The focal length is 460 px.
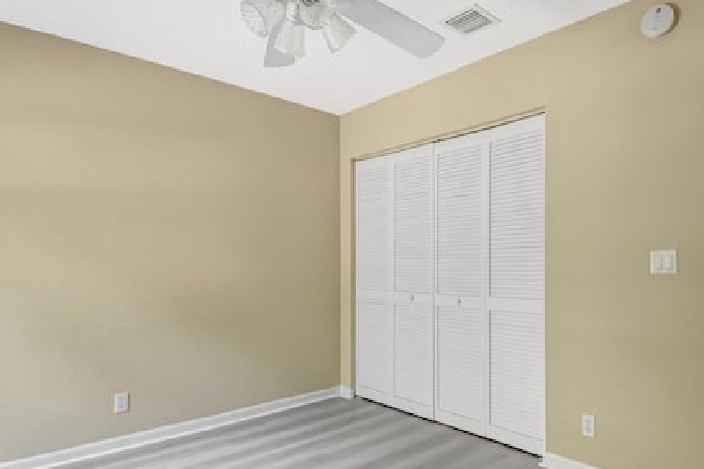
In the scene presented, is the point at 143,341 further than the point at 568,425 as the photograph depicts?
Yes

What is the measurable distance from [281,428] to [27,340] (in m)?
1.60

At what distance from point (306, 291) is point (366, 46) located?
2.02 m

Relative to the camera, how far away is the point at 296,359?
12.8ft

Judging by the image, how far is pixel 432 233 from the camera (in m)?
3.44

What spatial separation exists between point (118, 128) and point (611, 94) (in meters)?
2.98

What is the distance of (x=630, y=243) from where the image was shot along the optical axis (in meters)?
2.19

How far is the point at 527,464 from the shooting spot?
251 centimetres

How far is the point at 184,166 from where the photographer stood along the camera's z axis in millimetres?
3485

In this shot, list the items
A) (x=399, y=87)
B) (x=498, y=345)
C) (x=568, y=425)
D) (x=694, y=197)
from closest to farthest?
1. (x=694, y=197)
2. (x=568, y=425)
3. (x=498, y=345)
4. (x=399, y=87)

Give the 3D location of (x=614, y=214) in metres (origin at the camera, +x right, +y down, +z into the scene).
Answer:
(1.39, -0.11, 2.27)

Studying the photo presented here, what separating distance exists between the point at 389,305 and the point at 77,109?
8.06 ft

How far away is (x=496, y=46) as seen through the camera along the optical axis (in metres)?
2.84

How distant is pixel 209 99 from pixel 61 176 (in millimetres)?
1083

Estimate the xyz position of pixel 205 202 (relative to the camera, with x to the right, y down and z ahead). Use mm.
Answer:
(-1017, -216, 3551)

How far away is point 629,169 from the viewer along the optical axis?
2222 millimetres

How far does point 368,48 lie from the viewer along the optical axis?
2956mm

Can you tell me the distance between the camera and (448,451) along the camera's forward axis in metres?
2.76

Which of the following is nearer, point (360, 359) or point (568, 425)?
point (568, 425)

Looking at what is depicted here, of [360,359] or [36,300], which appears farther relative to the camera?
[360,359]

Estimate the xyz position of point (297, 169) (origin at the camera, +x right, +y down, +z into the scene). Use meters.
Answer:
(-0.42, -0.53, 4.04)

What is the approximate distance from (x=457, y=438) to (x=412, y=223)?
1.62 meters

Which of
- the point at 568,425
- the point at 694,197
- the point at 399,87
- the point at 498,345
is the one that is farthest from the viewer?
the point at 399,87
